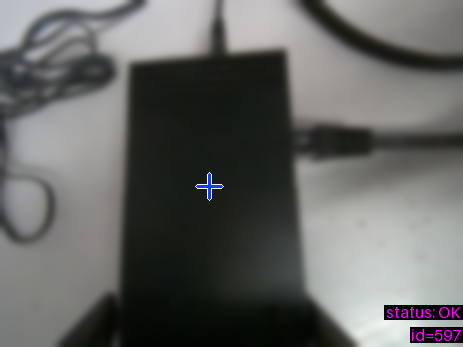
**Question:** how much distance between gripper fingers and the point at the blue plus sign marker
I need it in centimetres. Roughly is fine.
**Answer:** 5

